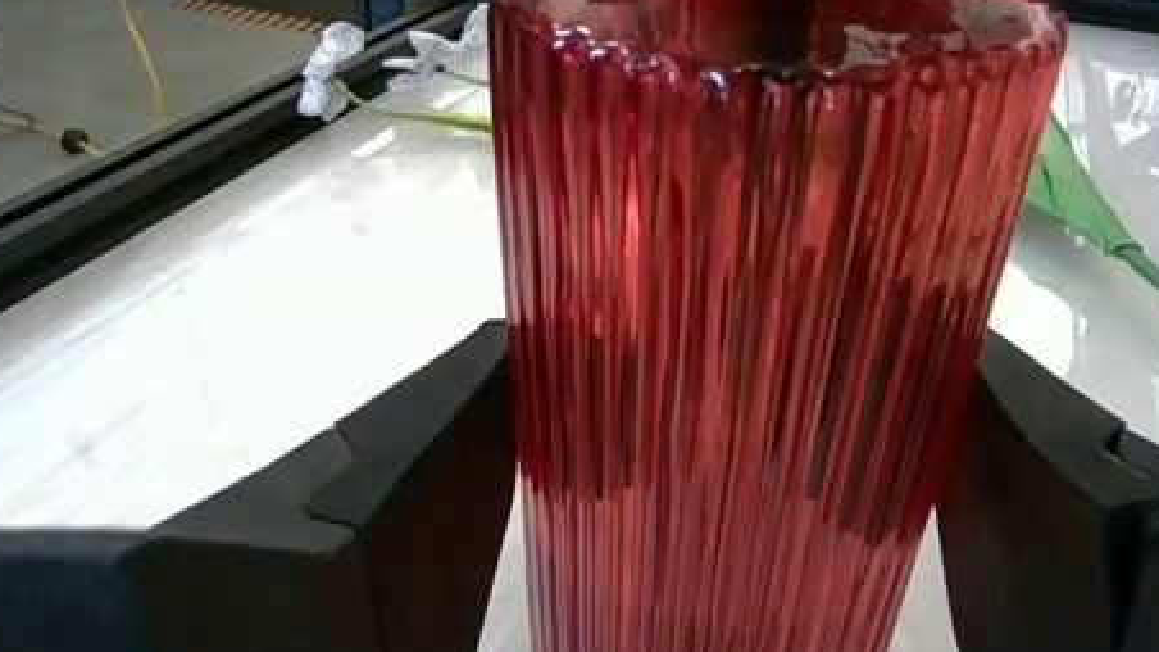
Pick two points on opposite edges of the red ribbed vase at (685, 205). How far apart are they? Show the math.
Actual size ≈ 4.8 cm
Opposite edges: (498, 205), (1019, 205)
Apparent size = 1019 − 498 = 521 px
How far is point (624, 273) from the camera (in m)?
0.07
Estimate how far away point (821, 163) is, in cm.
6.3
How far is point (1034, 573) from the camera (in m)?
0.07
